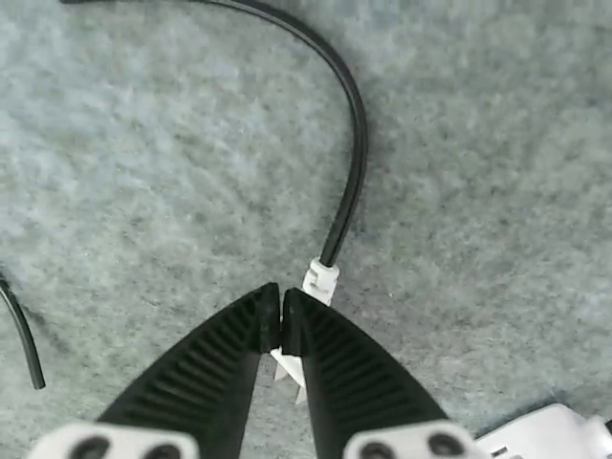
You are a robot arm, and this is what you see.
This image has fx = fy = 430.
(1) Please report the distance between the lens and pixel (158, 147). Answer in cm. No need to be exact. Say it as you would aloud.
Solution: Twelve centimetres
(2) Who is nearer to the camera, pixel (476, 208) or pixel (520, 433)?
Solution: Pixel (476, 208)
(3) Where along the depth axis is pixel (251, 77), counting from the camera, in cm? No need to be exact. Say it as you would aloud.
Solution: Eleven centimetres
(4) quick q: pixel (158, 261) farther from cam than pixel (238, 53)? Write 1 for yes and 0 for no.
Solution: 1
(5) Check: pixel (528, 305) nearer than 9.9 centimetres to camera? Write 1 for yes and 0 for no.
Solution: 0
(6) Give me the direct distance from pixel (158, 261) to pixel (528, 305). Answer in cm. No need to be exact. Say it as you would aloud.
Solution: Twelve centimetres
